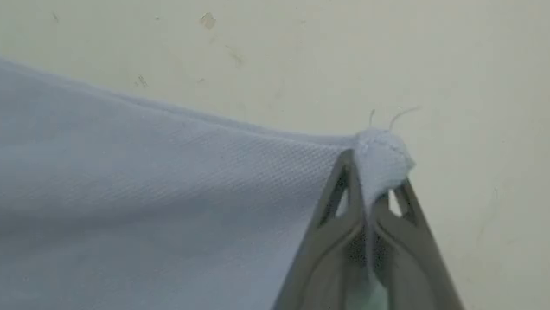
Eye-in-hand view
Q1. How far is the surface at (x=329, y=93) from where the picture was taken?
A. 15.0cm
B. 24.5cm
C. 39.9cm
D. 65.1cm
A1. C.

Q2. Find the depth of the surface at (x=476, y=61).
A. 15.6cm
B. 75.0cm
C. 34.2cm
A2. C.

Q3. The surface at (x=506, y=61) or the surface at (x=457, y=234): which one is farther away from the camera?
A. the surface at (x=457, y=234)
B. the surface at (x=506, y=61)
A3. A.

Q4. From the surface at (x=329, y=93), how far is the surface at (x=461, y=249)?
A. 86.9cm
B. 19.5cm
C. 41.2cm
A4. B.

